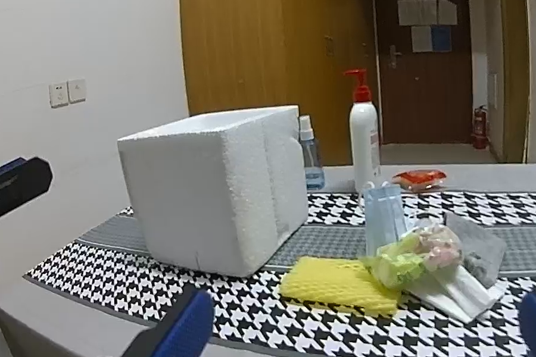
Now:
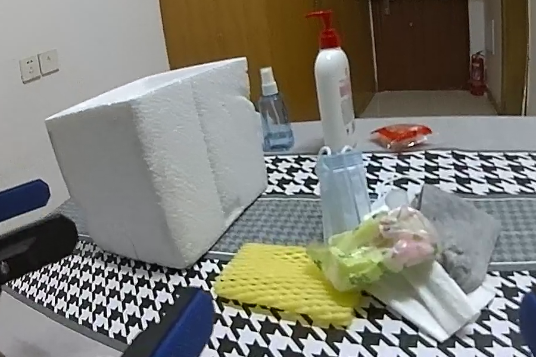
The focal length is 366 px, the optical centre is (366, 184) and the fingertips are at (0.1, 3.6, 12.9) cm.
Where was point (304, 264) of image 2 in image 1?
[354, 271]
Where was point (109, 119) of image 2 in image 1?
[194, 145]
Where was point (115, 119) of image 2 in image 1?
[200, 145]
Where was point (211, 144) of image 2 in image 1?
[273, 175]
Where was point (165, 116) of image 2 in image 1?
[243, 148]
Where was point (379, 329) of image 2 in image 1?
[417, 316]
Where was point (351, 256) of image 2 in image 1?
[397, 260]
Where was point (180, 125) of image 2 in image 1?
[253, 156]
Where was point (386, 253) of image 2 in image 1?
[425, 256]
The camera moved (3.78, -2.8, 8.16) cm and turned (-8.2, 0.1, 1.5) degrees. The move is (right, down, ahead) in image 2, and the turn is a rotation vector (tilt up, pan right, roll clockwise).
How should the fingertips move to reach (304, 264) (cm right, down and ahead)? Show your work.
Same point in image 1: (354, 271)
Lens distortion: small
With the camera's turn undone = (354, 271) rotated by (8.2, -0.1, -1.5) degrees = (355, 217)
Shift in x = 355 − 304 = 51 px
Pixels from centre = 355 − 366 = -11 px
Depth = (focal length × move right − pixels from centre × move ahead) / shift = (366 × 3.78 − (-11) × 8.16) / 51 = (1383.48 − (-89.76)) / 51 = 1473.24 / 51 = 28.9 cm
Right of the camera ≈ -5.0 cm
Down from the camera ≈ 6.5 cm
Offset = (right, down, depth) − fingertips = (-5.0, 6.5, 28.9) − (0.1, 3.6, 12.9) = (-5.1, 2.9, 16.0) cm
Is that point where the fingertips would close? no
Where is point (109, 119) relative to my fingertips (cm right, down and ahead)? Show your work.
Same point in image 1: (194, 145)
Lens distortion: too large to triangulate
Depth by eye ≈ 23.9 cm
Right of the camera ≈ -20.7 cm
Down from the camera ≈ -5.3 cm
Offset = (right, down, depth) − fingertips = (-20.7, -5.3, 23.9) − (0.1, 3.6, 12.9) = (-20.8, -8.9, 11.0) cm
Is that point where the fingertips would close? no
